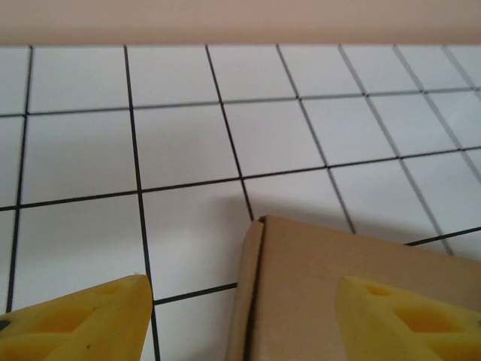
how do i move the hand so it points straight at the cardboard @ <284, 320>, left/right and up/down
right 1.1 in, down 3.7 in
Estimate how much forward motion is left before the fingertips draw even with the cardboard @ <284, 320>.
2.5 in
